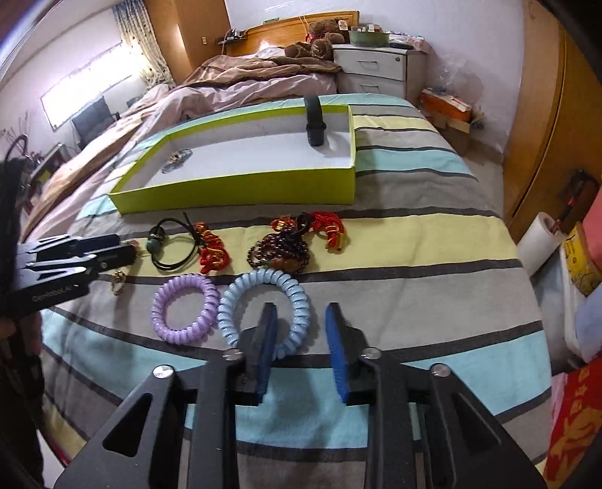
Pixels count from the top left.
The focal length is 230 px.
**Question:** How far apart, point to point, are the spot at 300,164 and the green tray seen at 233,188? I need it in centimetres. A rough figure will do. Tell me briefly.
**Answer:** approx 8 cm

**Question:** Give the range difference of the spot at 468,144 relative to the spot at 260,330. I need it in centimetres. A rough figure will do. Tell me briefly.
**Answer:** Around 96 cm deeper.

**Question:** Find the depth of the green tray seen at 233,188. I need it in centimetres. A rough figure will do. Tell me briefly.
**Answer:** The camera is 18 cm from the green tray seen at 233,188.

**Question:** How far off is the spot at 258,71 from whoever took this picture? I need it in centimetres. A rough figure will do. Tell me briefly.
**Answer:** Somewhere near 89 cm.

